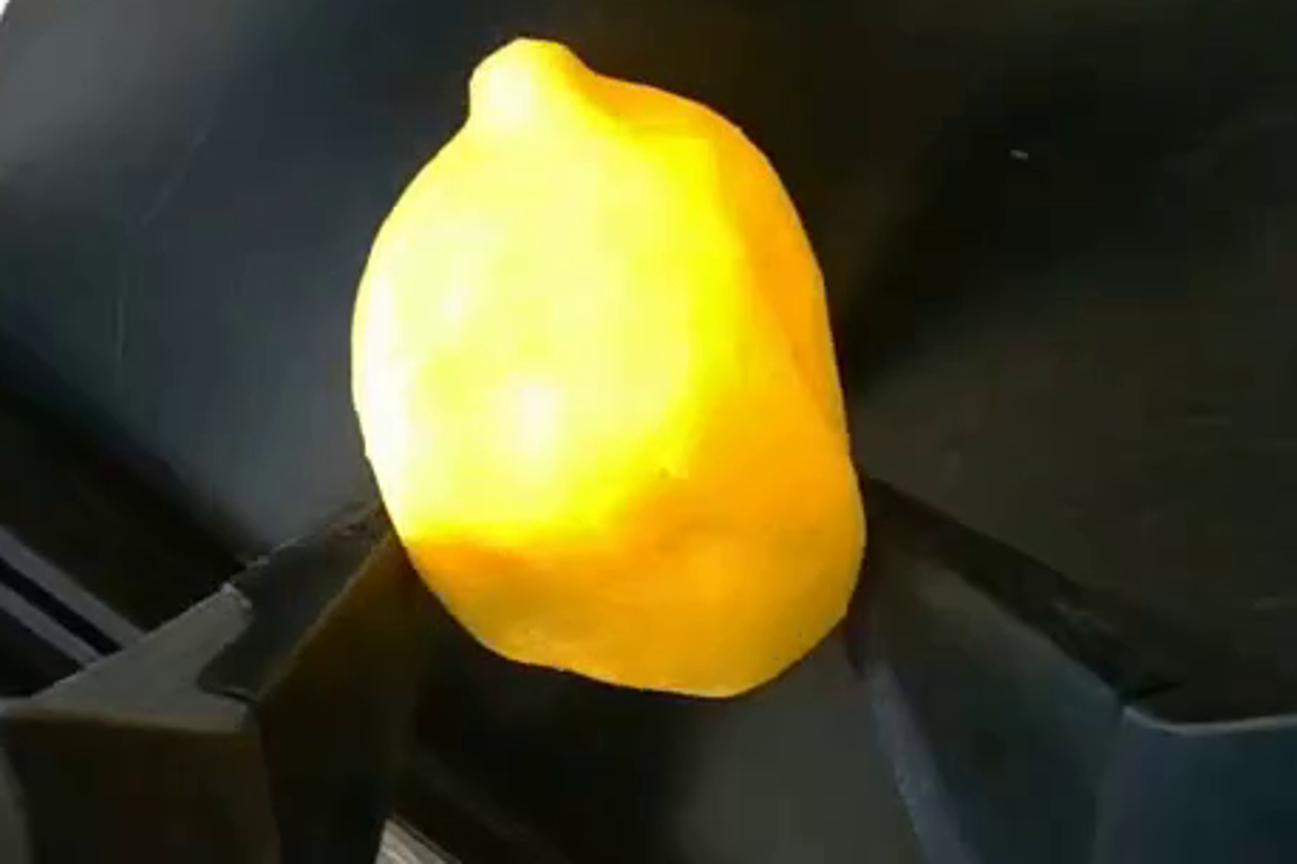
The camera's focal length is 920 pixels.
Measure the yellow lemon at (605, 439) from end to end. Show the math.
True span ≈ 5.9 cm
Endpoints: (535, 42), (650, 689)
Span in the image = sqrt((650 - 535)^2 + (689 - 42)^2) = 657 px
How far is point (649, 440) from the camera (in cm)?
7.2
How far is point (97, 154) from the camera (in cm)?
12.4
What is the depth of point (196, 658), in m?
0.06
